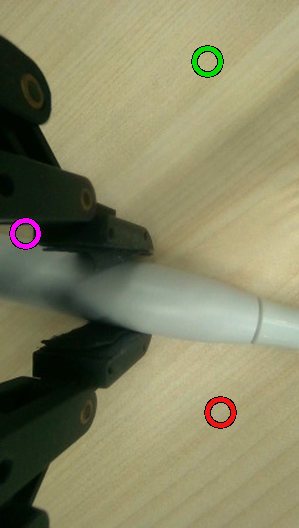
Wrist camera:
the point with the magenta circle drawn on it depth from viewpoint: 4.1 inches
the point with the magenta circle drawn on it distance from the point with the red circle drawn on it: 4.1 inches
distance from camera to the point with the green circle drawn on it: 4.3 inches
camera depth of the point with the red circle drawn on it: 4.3 inches
